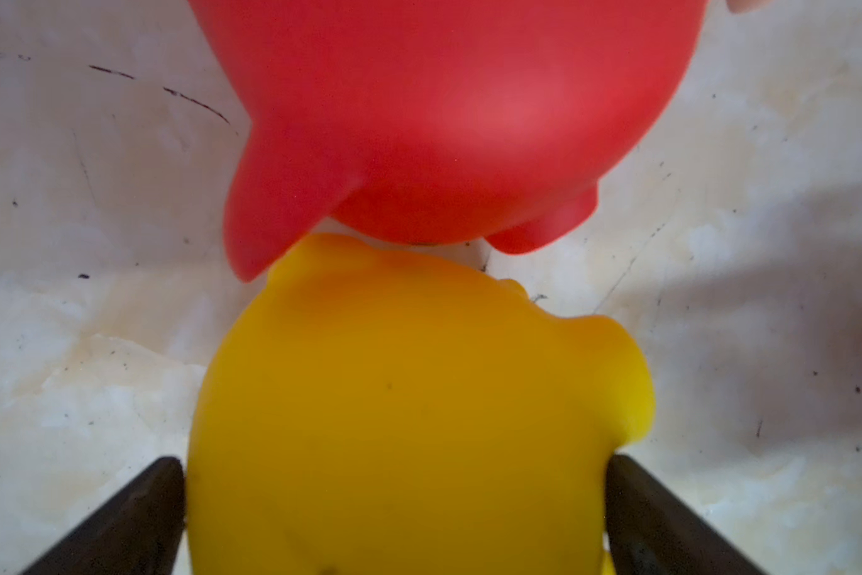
(1) depth of the yellow piggy bank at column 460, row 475
Answer in centimetres. A rough figure will do.
Solution: 7
(2) hmm, the yellow piggy bank... left of my hand or right?
Solution: right
